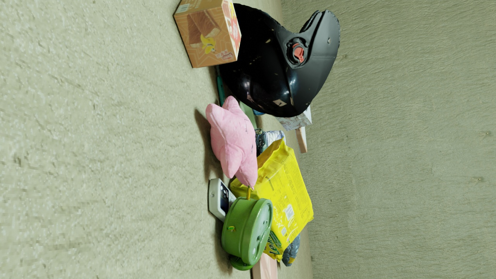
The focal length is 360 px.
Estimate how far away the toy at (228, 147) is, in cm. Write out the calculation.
Endpoints: (229, 95), (245, 186)
True size ≈ 17.0 cm
Apparent size = √((245 - 229)² + (186 - 95)²) = 92 px
Depth = focal length × true size / apparent size = 360 × 17.0 / 92 = 66.5 cm
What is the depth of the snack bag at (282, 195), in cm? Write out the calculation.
Endpoints: (282, 138), (278, 260)
True size ≈ 26.4 cm
Apparent size = √((282 - 278)² + (260 - 138)²) = 122 px
Depth = focal length × true size / apparent size = 360 × 26.4 / 122 = 77.9 cm
